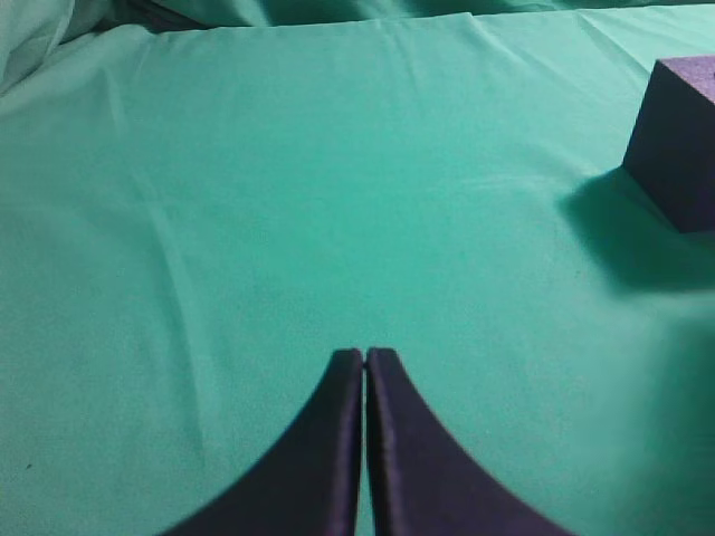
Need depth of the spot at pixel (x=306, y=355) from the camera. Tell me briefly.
Roughly 0.283 m.
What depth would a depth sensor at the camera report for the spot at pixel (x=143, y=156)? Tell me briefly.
Roughly 0.440 m.
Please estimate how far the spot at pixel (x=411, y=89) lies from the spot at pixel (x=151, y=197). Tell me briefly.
Somewhere around 0.247 m.
